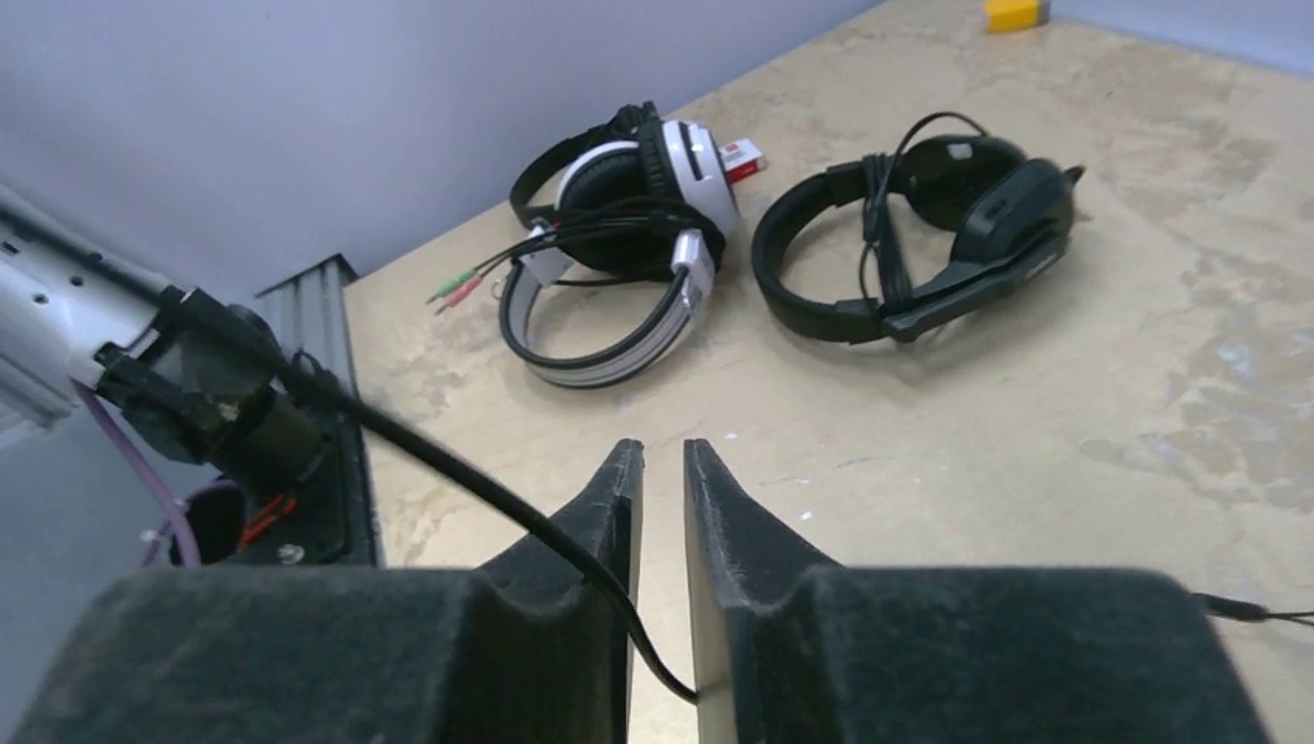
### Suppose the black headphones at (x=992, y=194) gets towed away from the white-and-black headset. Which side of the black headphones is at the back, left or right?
left

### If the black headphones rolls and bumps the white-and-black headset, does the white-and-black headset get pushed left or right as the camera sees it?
left

